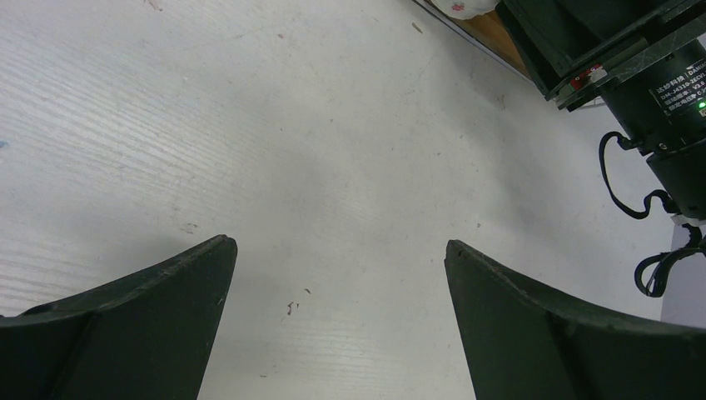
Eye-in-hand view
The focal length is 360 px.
Of the surface at (x=300, y=203) and the surface at (x=147, y=27), the camera is closer to the surface at (x=147, y=27).
In this image, the depth of the surface at (x=200, y=54) is roughly 201 mm.
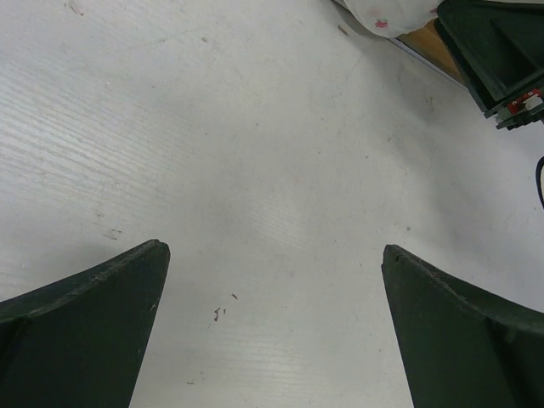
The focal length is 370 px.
Of the surface at (x=220, y=280) and the surface at (x=308, y=181), the camera is closer to the surface at (x=220, y=280).
In this image, the depth of the surface at (x=371, y=127) is roughly 315 mm.
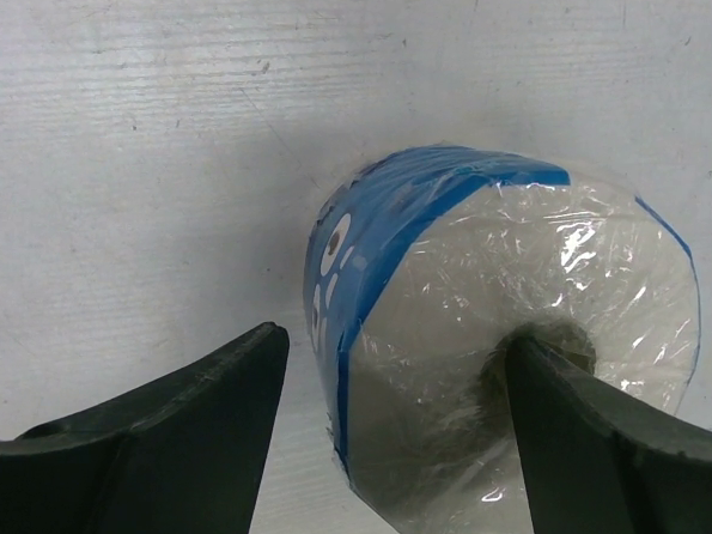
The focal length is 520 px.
Of the surface at (x=384, y=369) and the surface at (x=298, y=389), the camera is closer to the surface at (x=384, y=369).
In this image, the depth of the surface at (x=439, y=128) is roughly 214 mm.
